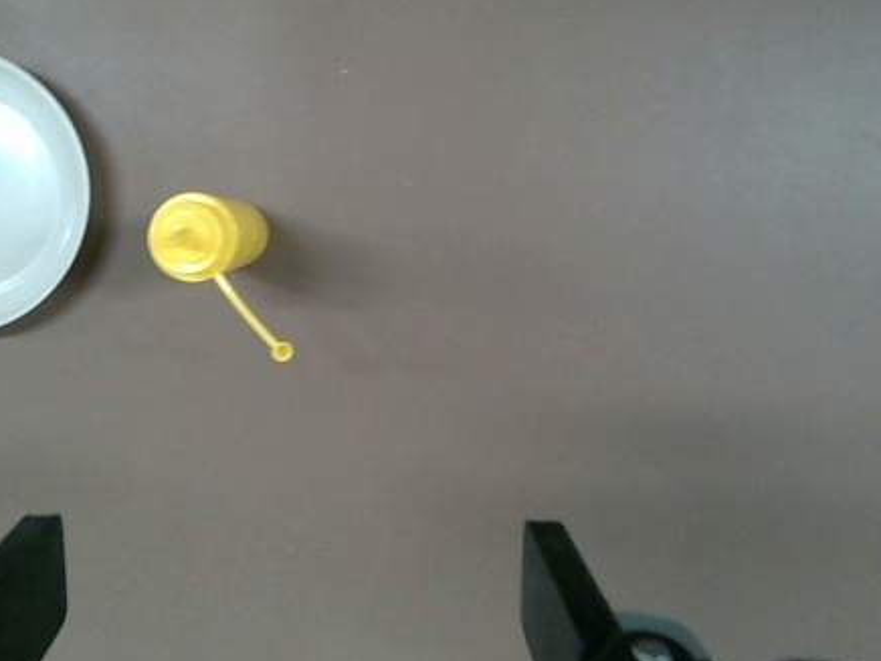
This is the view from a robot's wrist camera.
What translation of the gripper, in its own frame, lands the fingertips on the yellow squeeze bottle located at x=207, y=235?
2.4 inches to the left; 1.6 inches up; 9.7 inches forward
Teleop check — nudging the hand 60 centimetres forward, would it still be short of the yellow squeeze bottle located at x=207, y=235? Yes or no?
No
